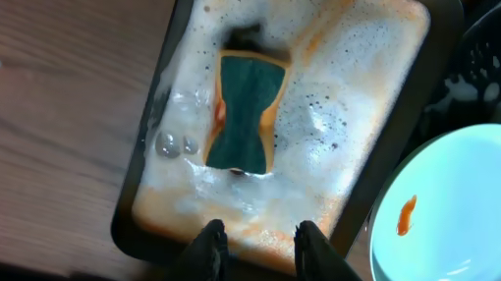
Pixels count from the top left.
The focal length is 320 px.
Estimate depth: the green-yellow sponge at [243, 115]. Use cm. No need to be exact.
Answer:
About 24 cm
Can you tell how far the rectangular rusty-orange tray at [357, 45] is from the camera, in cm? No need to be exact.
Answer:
About 25 cm
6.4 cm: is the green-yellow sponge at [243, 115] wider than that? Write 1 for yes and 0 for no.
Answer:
0
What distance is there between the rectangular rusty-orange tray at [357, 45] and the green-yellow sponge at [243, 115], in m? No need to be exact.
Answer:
About 0.10 m
